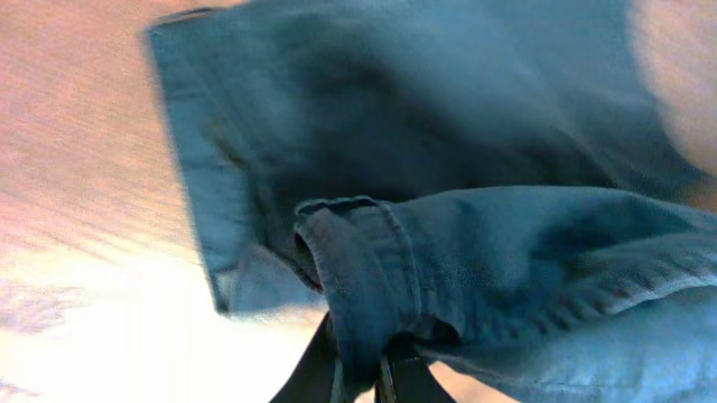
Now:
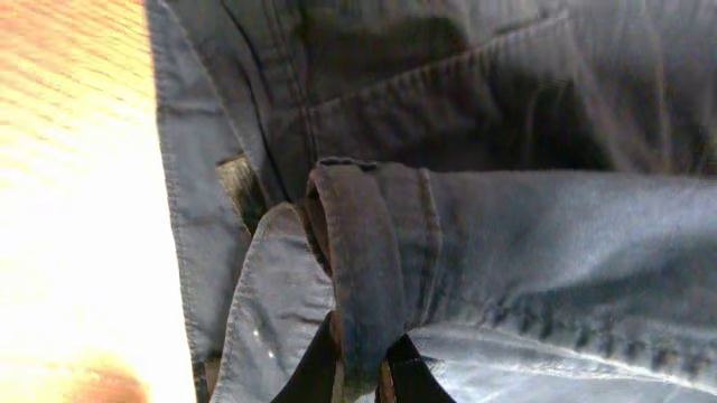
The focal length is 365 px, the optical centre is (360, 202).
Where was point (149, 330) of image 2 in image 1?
[117, 359]
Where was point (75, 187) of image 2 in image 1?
[75, 246]
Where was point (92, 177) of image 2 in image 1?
[87, 238]
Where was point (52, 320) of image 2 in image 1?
[43, 351]
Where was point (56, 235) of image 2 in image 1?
[57, 281]
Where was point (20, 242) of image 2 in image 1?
[32, 287]
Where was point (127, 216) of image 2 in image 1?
[108, 265]
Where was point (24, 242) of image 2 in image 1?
[34, 287]
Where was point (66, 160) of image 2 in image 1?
[72, 228]
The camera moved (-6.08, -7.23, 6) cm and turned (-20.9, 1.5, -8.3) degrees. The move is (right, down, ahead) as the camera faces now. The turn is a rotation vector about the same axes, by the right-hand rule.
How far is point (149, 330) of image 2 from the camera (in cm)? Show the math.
Same point in image 1: (117, 359)
Lens distortion: small
Corrected for the turn = (117, 359) rotated by (20.9, -1.5, 8.3) degrees = (110, 184)
Shift in y = 184 − 330 = -146 px
Pixels from centre = 184 − 202 = -18 px
Depth = (focal length × move down − pixels from centre × move ahead) / shift = (365 × (-7.23) − (-18) × 6) / (-146) = (-2638.95 − (-108)) / (-146) = -2530.95 / (-146) = 17.3 cm
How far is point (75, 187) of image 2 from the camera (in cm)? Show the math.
Same point in image 1: (75, 246)
Lens distortion: small
Corrected for the turn = (75, 246) rotated by (20.9, -1.5, 8.3) degrees = (52, 65)
Shift in y = 65 − 187 = -122 px
Pixels from centre = 65 − 202 = -137 px
Depth = (focal length × move down − pixels from centre × move ahead) / shift = (365 × (-7.23) − (-137) × 6) / (-122) = (-2638.95 − (-822)) / (-122) = -1816.95 / (-122) = 14.9 cm
